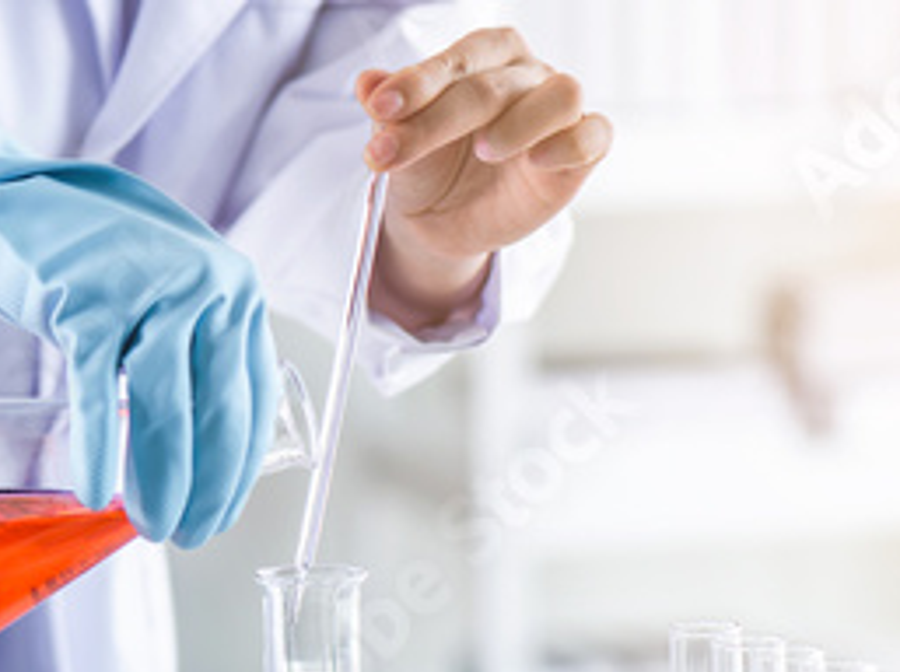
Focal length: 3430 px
The blue latex glove seen at (78, 295) closer than 2 feet to the lens? Yes or no?
Answer: No
Give me the depth of the spot at (12, 271).
Answer: About 4.3 feet
If you measured straight from the glass stirring rod seen at (341, 376) to the spot at (537, 103) with a ruler, what would you get?
Answer: About 0.7 feet
